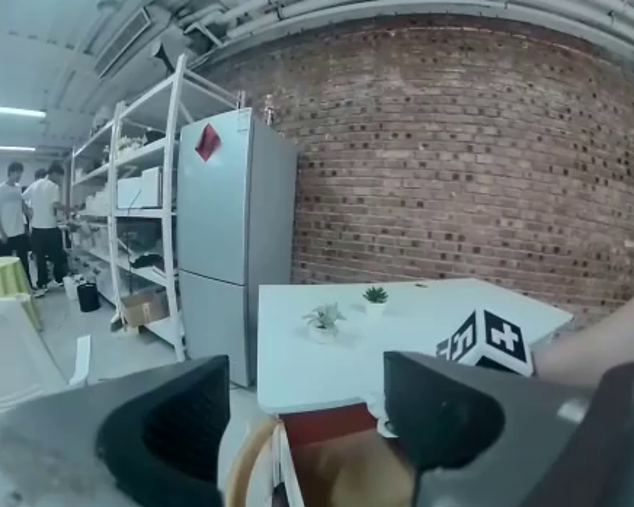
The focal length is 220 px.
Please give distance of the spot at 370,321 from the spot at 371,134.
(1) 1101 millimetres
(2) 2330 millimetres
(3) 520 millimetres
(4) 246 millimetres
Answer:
1
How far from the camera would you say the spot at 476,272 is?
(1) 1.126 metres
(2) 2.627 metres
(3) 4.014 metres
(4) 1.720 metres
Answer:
1
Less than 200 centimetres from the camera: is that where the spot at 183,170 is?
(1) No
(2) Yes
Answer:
2
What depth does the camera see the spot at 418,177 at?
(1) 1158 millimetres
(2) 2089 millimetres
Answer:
1
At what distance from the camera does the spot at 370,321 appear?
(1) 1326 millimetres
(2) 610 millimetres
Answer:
2
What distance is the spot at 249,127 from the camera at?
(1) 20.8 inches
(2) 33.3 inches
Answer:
2
